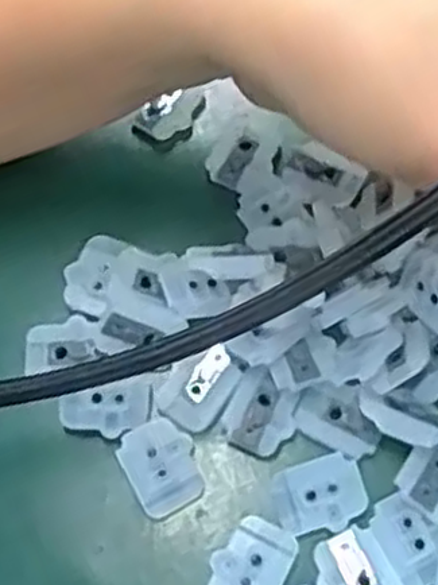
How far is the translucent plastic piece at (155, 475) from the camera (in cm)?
22.4
